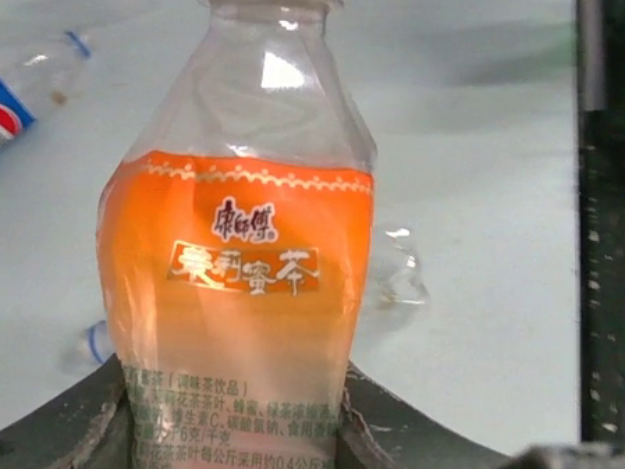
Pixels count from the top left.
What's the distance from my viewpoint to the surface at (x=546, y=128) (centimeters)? 43.6 cm
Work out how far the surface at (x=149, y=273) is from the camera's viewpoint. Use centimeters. 9.1 cm
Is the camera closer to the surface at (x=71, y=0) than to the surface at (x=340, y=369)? no
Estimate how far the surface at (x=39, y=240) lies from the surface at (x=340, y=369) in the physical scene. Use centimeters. 45.9 cm
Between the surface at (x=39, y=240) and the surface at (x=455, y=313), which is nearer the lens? the surface at (x=455, y=313)
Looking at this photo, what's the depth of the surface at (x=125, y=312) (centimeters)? 9.1 cm
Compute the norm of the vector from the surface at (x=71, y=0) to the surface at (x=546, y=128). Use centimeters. 51.8 cm
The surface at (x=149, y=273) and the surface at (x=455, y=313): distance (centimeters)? 31.5 cm
